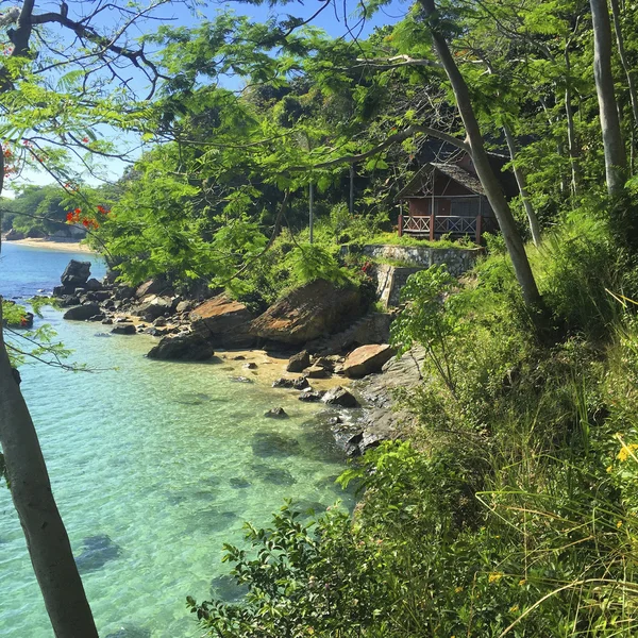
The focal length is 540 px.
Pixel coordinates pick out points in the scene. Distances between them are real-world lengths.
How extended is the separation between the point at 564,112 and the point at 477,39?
4851 mm

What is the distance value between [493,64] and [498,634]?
11.6 meters

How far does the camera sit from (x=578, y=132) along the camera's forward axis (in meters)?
12.6

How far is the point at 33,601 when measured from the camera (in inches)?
267

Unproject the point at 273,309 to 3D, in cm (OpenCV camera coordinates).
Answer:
(-179, -36, 2119)

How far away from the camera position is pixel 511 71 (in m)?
11.0

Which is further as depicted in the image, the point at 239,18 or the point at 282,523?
the point at 239,18

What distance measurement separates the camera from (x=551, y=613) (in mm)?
2350

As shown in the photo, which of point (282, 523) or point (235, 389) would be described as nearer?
point (282, 523)

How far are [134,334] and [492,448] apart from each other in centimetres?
2288

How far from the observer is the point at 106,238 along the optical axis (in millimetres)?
5219

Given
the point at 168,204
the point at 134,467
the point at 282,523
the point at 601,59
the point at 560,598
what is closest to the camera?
the point at 560,598

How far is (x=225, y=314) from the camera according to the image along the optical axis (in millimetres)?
22500

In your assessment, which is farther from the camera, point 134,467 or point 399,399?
point 134,467

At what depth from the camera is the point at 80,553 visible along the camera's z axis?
25.2 ft

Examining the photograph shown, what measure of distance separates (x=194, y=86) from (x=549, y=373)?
542 cm

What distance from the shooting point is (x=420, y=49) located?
7.39m

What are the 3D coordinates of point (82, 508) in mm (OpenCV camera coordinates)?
(-3957, 3174, 8969)

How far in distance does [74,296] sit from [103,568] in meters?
33.3

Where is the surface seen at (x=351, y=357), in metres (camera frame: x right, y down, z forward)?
(1.07, 1.28, 17.72)

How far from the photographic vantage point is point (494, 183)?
752cm

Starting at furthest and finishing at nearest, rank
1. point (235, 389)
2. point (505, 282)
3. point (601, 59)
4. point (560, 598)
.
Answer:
1. point (235, 389)
2. point (505, 282)
3. point (601, 59)
4. point (560, 598)

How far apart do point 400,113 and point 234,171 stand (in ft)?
24.2
